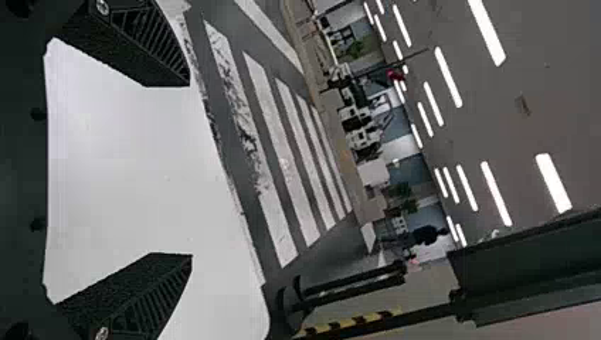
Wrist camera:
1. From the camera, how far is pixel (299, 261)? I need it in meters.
2.870
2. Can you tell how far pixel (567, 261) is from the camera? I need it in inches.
48.9
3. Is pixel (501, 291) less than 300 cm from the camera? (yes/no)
Yes.
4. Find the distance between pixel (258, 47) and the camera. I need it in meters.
4.127
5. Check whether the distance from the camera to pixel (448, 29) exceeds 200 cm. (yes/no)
Yes.
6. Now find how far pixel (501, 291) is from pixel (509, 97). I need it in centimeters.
344.0
